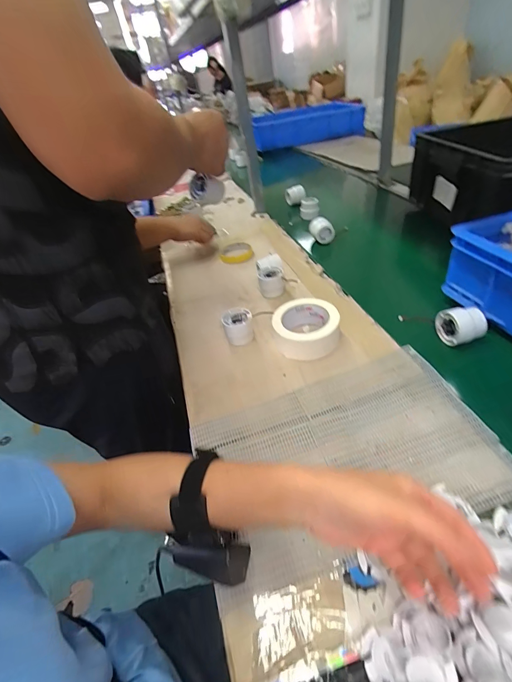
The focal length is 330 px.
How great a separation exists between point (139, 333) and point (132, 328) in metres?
0.013

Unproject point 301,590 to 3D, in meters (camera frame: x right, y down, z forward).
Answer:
(0.044, 0.237, 0.312)

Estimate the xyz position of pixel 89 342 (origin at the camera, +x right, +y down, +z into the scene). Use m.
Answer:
(-0.211, 0.002, 0.417)

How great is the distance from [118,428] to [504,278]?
2.071 feet

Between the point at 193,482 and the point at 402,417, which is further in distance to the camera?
the point at 402,417

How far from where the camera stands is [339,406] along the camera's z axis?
0.459m

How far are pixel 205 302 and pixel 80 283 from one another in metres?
0.343

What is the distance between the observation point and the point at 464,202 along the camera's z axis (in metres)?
0.717

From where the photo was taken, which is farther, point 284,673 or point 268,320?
point 268,320

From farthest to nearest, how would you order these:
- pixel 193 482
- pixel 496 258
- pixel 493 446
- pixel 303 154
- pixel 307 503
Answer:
pixel 303 154 → pixel 496 258 → pixel 493 446 → pixel 193 482 → pixel 307 503

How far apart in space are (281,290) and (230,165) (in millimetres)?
1282

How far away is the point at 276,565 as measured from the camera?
1.078ft

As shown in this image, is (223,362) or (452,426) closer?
(452,426)

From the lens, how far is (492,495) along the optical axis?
1.128 ft

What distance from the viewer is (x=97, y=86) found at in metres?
0.201

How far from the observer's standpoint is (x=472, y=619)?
0.254 metres

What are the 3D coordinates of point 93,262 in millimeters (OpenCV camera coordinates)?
(-194, -93, 393)

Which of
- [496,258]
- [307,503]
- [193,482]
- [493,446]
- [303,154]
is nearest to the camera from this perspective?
[307,503]

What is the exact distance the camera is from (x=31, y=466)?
25.8cm

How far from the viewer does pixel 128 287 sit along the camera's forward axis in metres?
0.461

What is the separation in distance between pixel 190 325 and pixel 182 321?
26 mm

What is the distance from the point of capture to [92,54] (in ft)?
0.513

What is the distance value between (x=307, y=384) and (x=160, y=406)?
0.785ft
